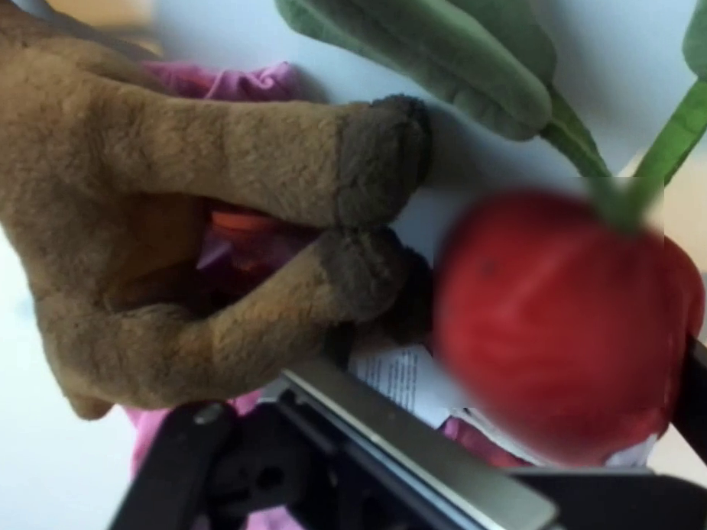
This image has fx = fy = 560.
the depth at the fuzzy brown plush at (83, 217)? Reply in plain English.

In camera coordinates, the fuzzy brown plush at (83, 217) has a depth of 14 centimeters.

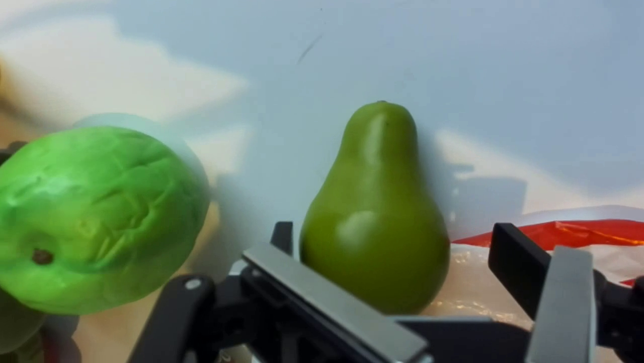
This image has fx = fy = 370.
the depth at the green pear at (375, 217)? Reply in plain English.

In camera coordinates, the green pear at (375, 217) has a depth of 14 centimeters.

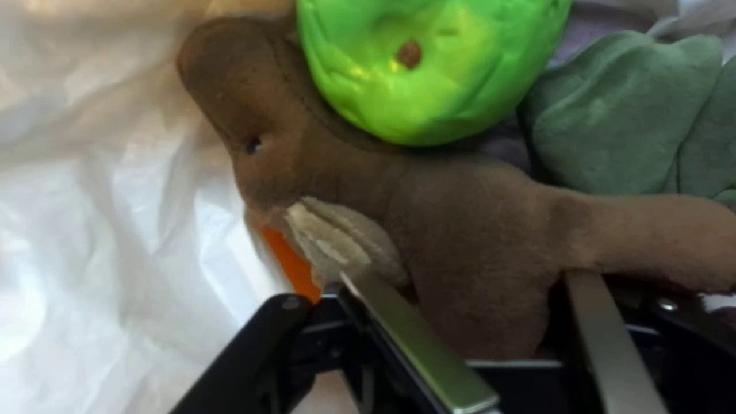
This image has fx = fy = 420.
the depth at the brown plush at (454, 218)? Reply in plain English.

In camera coordinates, the brown plush at (454, 218) has a depth of 12 centimeters.

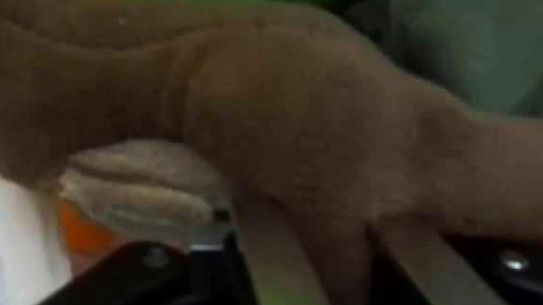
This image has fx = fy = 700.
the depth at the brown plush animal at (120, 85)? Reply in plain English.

In camera coordinates, the brown plush animal at (120, 85) has a depth of 12 centimeters.

